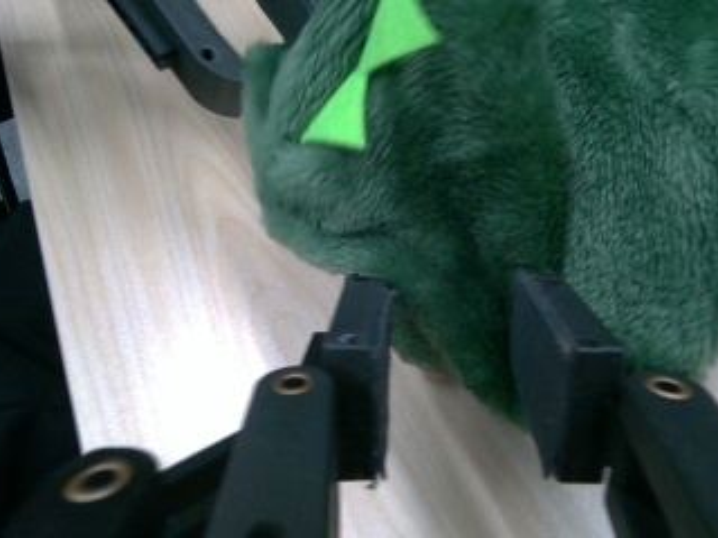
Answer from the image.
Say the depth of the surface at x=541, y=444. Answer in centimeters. Approximately 8.0 centimeters
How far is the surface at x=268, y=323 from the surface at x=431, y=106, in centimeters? Approximately 9.2 centimeters
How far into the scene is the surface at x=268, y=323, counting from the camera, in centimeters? Approximately 16.6 centimeters
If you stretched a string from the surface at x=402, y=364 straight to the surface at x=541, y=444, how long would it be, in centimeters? Approximately 7.0 centimeters
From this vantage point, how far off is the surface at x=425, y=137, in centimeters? Approximately 11.0 centimeters
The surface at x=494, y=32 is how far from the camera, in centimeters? Approximately 10.4 centimeters
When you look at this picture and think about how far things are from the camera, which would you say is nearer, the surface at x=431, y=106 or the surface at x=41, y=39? The surface at x=431, y=106
